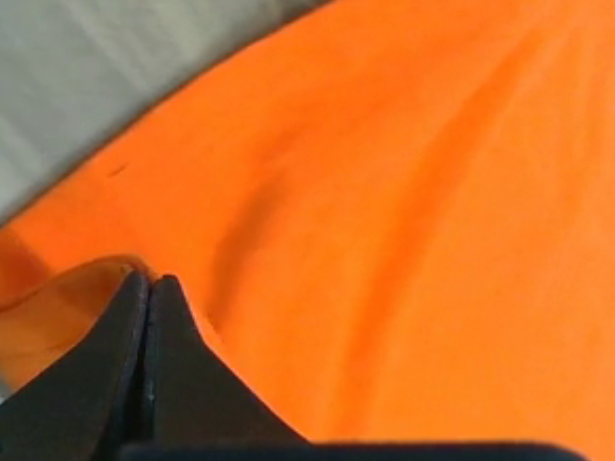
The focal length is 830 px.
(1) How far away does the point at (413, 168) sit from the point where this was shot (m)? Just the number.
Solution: 0.286
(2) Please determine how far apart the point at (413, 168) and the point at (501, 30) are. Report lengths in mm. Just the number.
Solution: 52
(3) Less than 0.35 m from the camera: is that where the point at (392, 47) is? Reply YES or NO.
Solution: YES
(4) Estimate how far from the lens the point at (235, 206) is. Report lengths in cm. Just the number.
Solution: 24.3
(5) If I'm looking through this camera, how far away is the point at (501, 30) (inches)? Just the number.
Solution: 10.9
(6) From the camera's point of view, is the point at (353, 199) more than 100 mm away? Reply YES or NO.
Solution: YES
